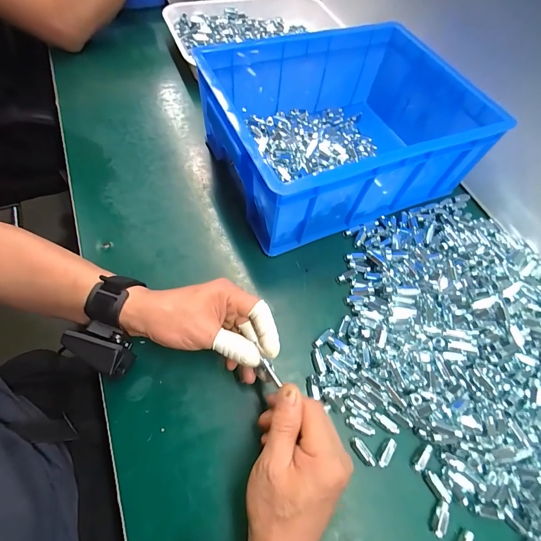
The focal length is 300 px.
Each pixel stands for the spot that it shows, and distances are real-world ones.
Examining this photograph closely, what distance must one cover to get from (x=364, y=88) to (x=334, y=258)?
1.134ft

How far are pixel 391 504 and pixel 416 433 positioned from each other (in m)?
0.070

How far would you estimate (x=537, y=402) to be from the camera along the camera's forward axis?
0.293m

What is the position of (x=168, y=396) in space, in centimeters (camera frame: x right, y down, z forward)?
(-10.5, 12.9, 30.8)

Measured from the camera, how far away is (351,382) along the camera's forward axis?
322 millimetres

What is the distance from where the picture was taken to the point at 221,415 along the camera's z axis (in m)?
0.306

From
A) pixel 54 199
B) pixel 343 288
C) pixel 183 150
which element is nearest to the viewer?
pixel 343 288

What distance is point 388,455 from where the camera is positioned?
29.1 centimetres

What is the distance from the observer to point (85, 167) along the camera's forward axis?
43.6 cm

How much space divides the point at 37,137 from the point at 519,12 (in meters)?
0.960

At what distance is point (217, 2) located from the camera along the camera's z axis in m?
0.626

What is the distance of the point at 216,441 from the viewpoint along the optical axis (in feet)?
0.966

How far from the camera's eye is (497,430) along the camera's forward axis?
0.296m

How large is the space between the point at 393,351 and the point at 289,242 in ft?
0.591

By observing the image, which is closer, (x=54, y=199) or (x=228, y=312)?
(x=228, y=312)

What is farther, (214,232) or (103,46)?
(103,46)

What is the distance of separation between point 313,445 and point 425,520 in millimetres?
154

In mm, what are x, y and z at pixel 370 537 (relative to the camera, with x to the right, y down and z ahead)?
(90, 240, 270)

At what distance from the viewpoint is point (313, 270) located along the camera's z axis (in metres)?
0.396

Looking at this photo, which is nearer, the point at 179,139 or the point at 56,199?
the point at 179,139

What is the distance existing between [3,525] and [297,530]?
0.811ft

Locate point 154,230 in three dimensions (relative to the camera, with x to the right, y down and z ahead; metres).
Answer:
(-0.154, -0.053, 0.399)

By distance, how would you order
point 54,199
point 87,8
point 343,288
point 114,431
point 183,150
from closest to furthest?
point 114,431, point 343,288, point 183,150, point 87,8, point 54,199
